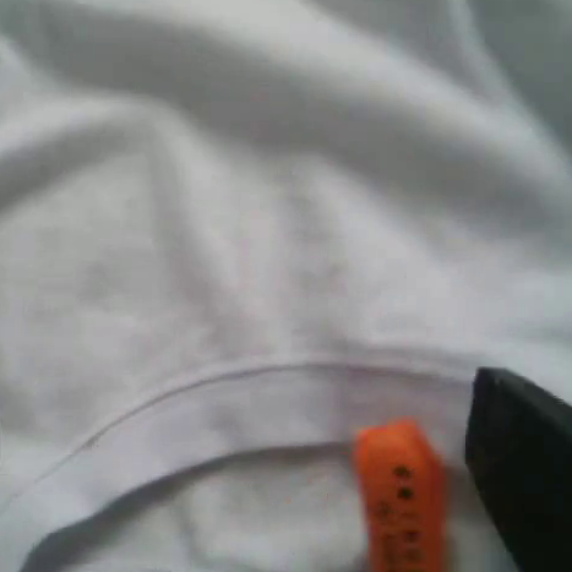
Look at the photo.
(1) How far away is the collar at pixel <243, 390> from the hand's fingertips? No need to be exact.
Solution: 0.04 m away.
